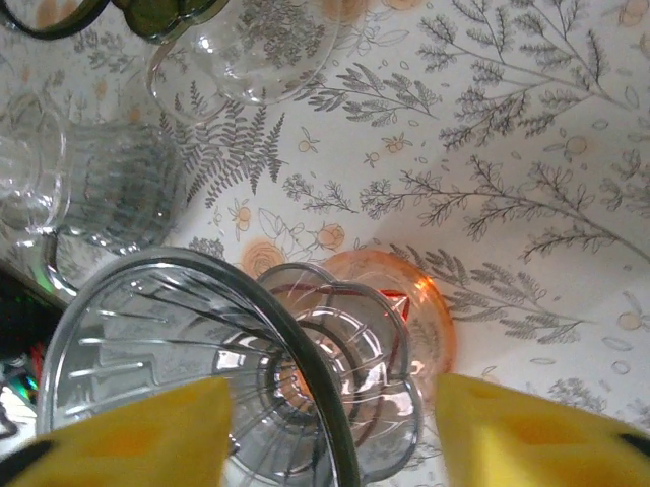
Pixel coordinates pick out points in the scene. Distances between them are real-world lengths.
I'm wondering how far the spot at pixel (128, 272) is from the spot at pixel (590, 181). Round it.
About 21 centimeters
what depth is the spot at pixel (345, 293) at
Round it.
About 16 centimeters
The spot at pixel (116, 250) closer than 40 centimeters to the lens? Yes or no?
Yes
